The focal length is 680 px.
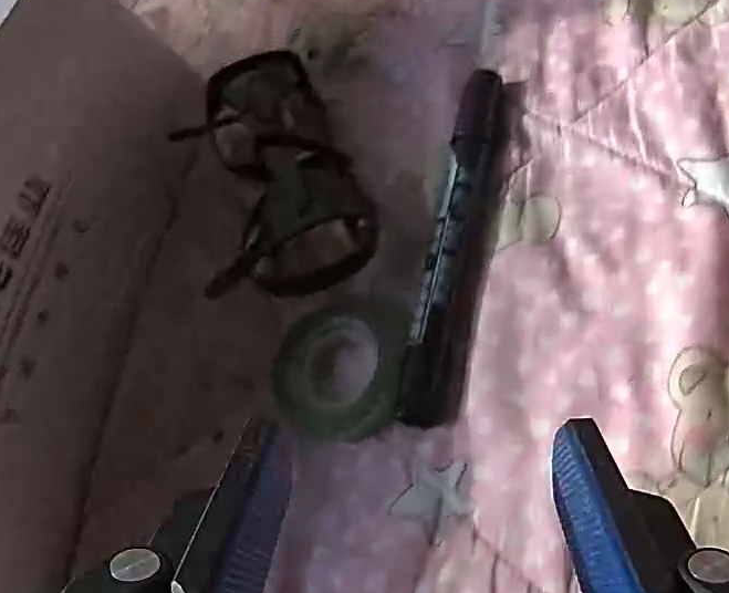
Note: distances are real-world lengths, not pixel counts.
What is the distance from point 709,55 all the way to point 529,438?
0.479 ft

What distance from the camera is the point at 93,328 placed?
274 mm

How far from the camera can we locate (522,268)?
0.21m

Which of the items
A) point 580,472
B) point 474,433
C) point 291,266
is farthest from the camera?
point 291,266

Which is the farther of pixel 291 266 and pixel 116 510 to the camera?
pixel 116 510

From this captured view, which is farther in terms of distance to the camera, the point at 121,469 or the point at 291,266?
the point at 121,469

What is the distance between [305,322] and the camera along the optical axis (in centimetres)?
23.8

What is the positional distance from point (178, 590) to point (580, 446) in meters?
0.07

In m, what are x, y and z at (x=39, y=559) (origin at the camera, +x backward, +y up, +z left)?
(-0.237, -0.106, 0.131)

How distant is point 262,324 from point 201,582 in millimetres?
181

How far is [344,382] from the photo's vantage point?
0.23 m

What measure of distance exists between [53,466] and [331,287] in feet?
0.44

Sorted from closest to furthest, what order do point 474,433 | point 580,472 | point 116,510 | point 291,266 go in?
point 580,472 → point 474,433 → point 291,266 → point 116,510

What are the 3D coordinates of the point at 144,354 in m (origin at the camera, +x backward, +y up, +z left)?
(-0.284, -0.026, 0.095)

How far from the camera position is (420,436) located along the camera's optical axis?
203mm

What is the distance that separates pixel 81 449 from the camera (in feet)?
0.86

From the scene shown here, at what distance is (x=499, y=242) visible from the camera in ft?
0.71

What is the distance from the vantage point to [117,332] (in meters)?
0.28

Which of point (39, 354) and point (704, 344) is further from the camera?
point (39, 354)

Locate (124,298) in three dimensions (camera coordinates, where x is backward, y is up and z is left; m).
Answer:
(-0.291, -0.002, 0.107)

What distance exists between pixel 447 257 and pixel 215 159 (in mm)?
156

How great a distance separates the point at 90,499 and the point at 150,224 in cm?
12.8

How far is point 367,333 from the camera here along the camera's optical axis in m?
0.23
